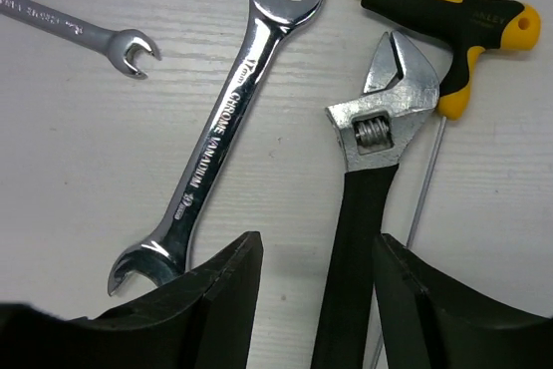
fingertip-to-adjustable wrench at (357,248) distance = 34 mm
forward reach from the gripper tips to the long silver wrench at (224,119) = 58 mm
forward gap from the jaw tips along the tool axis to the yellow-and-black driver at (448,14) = 80 mm
